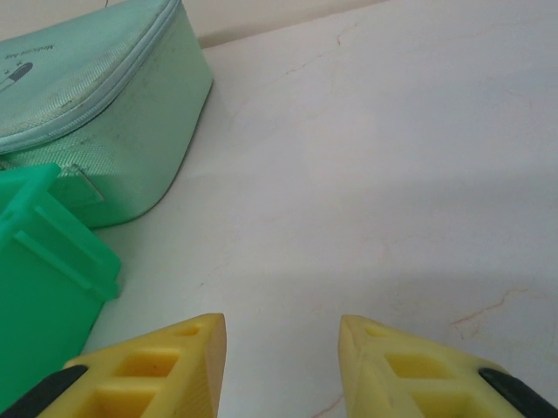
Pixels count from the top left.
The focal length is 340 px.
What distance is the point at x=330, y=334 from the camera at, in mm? It's 156 millimeters away.
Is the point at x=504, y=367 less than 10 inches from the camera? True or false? True.
